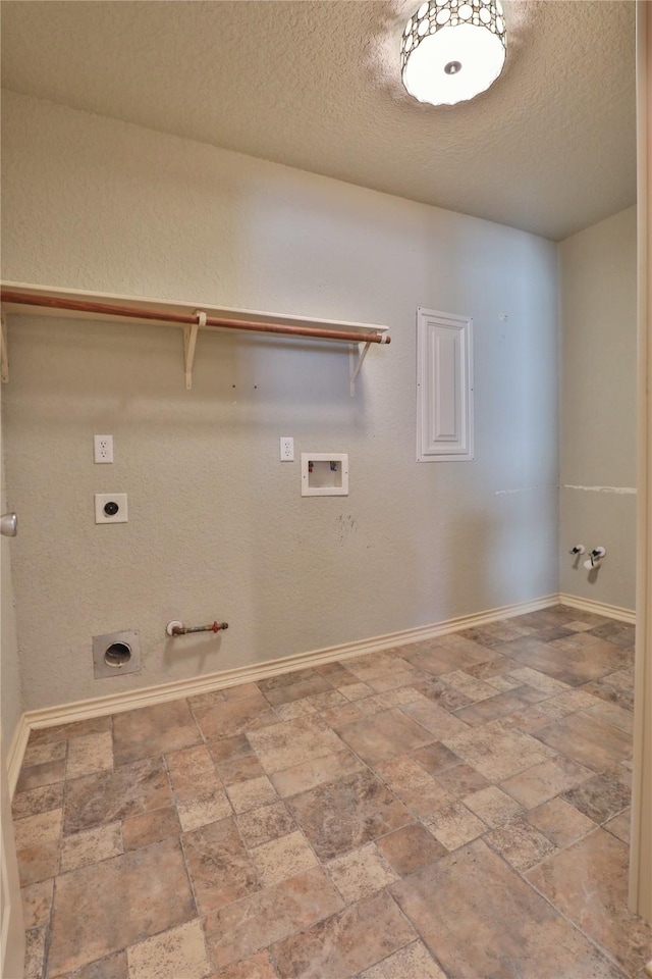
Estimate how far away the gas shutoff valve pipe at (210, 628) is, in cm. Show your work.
Opposite edges: (166, 629), (228, 629)
Actual span ≈ 27.4 cm
Span in the image = 228 - 166 = 62 px
Focal length ≈ 460 px
Distance from the camera = focal length × actual span / span in the image = 460 × 27.4 / 62 = 203.3 cm
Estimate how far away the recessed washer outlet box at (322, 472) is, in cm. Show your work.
Opposite edges: (301, 475), (348, 475)
Actual span ≈ 24.5 cm
Span in the image = 348 - 301 = 47 px
Distance from the camera = focal length × actual span / span in the image = 460 × 24.5 / 47 = 239.8 cm
